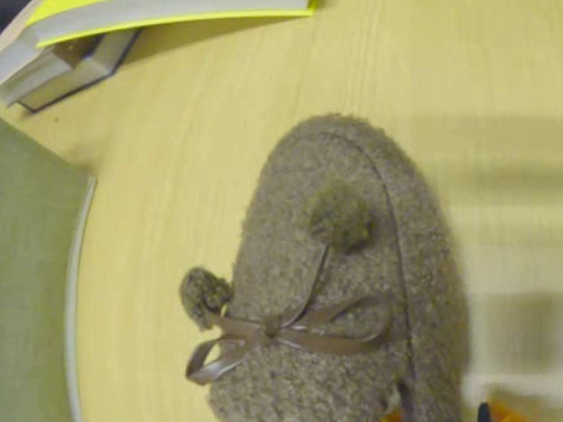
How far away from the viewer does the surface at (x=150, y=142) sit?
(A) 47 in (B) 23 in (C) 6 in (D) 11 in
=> D
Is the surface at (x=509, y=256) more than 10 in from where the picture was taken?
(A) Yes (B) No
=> B
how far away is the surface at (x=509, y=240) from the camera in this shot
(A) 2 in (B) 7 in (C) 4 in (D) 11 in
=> B
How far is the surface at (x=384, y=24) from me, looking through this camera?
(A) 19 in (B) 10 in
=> B
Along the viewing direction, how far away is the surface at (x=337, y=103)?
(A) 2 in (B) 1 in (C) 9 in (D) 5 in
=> C
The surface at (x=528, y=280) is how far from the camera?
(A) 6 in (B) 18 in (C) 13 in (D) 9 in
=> A
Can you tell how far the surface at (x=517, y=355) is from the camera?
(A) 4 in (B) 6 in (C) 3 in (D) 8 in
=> B
